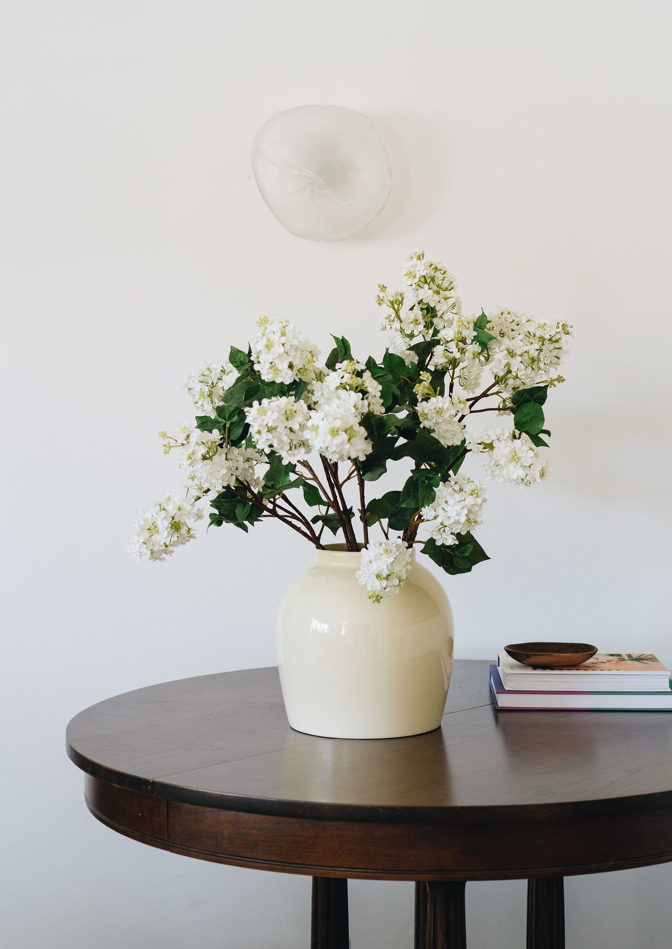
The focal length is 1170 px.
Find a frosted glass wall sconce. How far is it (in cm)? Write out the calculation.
Position in the image: (321, 171)
Edge pixels: (266, 121), (373, 217)
Size in pixels = √((373 - 266)² + (217 - 121)²) = 144 px
True size ≈ 26.3 cm
Depth = focal length · true size / size in pixels = 1170 · 26.3 / 144 = 213.7 cm
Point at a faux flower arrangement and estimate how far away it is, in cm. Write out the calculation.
Position in the image: (367, 429)
Edge pixels: (136, 528), (556, 372)
Size in pixels = √((556 - 136)² + (528 - 372)²) = 448 px
True size ≈ 59.4 cm
Depth = focal length · true size / size in pixels = 1170 · 59.4 / 448 = 155.1 cm
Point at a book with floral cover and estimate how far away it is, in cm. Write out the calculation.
Position in the image: (588, 675)
Edge pixels: (500, 675), (668, 673)
Size in pixels = √((668 - 500)² + (675 - 673)²) = 168 px
True size ≈ 25.1 cm
Depth = focal length · true size / size in pixels = 1170 · 25.1 / 168 = 174.8 cm
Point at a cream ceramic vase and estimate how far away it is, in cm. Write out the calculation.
Position in the image: (363, 652)
Edge pixels: (291, 584), (439, 724)
Size in pixels = √((439 - 291)² + (724 - 584)²) = 204 px
True size ≈ 27.5 cm
Depth = focal length · true size / size in pixels = 1170 · 27.5 / 204 = 157.7 cm
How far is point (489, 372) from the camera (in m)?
1.648
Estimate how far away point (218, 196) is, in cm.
223.7
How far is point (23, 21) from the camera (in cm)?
224.3
